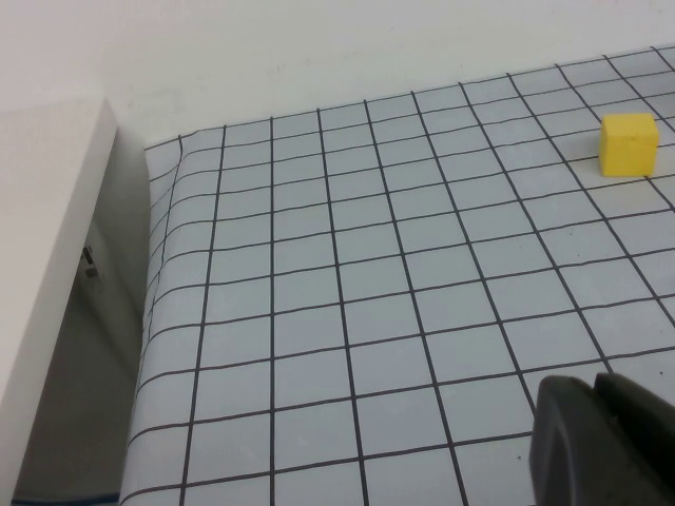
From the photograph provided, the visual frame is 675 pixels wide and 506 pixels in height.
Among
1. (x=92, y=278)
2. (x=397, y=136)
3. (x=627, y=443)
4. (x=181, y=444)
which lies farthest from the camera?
(x=92, y=278)

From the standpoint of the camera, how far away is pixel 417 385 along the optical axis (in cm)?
40.6

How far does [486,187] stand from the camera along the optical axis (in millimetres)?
562

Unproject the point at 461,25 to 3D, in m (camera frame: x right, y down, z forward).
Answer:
(0.129, -0.247, 0.684)

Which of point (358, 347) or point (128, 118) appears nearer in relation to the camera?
point (358, 347)

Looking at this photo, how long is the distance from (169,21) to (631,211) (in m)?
0.47

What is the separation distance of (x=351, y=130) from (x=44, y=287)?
345mm

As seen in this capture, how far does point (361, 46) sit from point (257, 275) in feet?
1.02

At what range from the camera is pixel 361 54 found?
69.2 centimetres

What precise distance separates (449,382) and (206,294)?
0.674ft

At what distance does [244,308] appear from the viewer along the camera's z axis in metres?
0.48

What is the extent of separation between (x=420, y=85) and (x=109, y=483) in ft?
2.51

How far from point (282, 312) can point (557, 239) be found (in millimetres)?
217

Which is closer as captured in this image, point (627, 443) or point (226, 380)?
point (627, 443)

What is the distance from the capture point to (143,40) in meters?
0.66

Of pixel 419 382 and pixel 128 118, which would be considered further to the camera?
pixel 128 118

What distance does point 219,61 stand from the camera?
68.4 cm

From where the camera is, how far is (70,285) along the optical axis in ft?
1.67

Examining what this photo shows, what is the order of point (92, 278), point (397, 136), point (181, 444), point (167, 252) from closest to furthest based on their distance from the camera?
point (181, 444) → point (167, 252) → point (397, 136) → point (92, 278)

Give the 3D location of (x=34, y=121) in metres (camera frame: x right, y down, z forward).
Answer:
(-0.320, -0.144, 0.679)

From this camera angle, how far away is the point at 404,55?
0.70m

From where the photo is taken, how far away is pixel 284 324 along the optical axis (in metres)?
0.46

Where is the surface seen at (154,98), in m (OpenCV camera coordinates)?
(-0.201, -0.175, 0.702)
